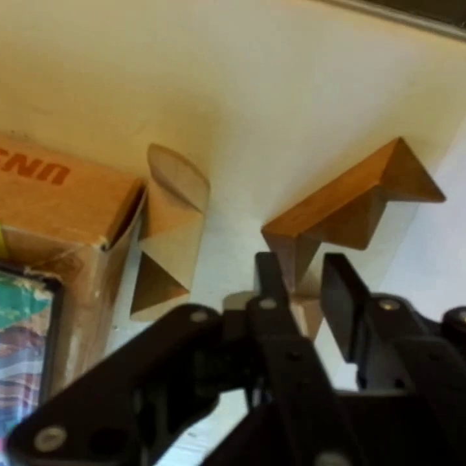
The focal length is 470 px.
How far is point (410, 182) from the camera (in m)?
0.169
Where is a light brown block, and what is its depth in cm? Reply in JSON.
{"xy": [176, 226], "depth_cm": 17.0}
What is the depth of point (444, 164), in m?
0.174
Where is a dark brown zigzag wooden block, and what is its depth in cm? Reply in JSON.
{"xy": [345, 200], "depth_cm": 17.2}
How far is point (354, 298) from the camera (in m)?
0.135
